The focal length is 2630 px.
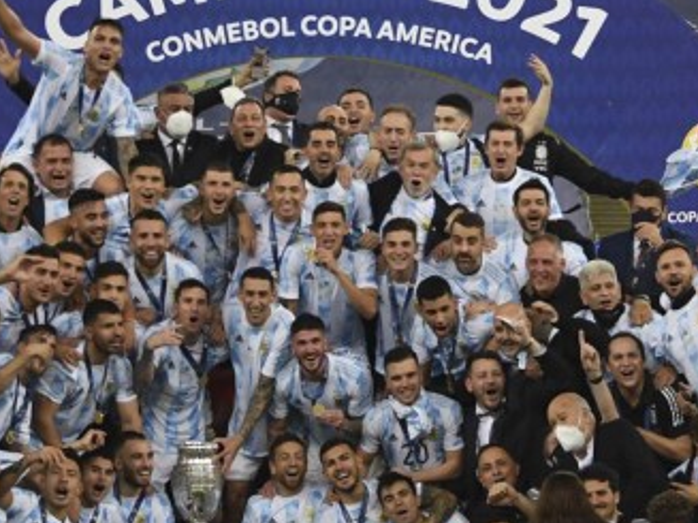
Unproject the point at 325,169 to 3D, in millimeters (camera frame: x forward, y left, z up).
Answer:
(13576, 121, 474)

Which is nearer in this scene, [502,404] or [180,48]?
[502,404]

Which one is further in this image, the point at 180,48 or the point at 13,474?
the point at 180,48

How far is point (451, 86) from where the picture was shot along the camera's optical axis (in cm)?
2872

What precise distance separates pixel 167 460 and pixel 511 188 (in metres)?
2.44

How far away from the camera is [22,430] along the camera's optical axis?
12260mm

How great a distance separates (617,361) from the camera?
484 inches

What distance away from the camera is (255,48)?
611 inches

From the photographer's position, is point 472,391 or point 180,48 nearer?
point 472,391

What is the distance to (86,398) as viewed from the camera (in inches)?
491

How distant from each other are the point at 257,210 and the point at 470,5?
2.69 m

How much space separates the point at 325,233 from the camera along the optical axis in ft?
42.0

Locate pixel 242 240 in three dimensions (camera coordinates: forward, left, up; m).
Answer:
(13.32, 0.54, 0.11)

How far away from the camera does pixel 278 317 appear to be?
12.8 m

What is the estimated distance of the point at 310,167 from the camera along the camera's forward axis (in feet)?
44.7

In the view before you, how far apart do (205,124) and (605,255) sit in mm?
12056

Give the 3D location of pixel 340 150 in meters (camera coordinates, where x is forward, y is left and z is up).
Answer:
(14.09, 0.05, 0.60)

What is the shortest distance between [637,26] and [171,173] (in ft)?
10.3

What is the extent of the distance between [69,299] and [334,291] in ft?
4.54

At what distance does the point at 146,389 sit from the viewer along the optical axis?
12.8m

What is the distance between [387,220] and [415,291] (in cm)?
52
